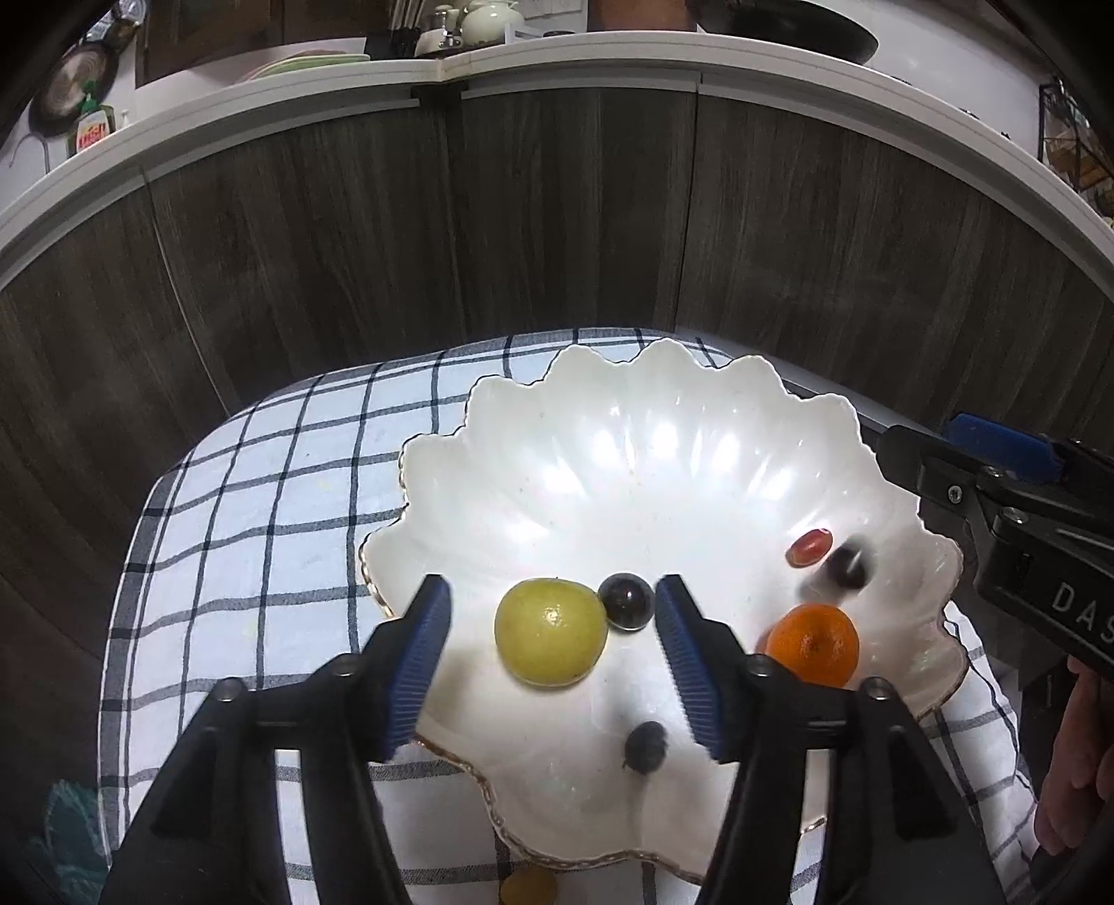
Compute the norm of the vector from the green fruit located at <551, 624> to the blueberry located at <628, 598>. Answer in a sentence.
The real-world distance between the green fruit located at <551, 624> and the blueberry located at <628, 598> is approximately 4.5 cm.

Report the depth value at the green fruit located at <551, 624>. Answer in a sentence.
The camera sees the green fruit located at <551, 624> at a depth of 15.6 cm.

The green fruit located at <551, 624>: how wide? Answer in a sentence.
The green fruit located at <551, 624> has a width of 4.5 cm.

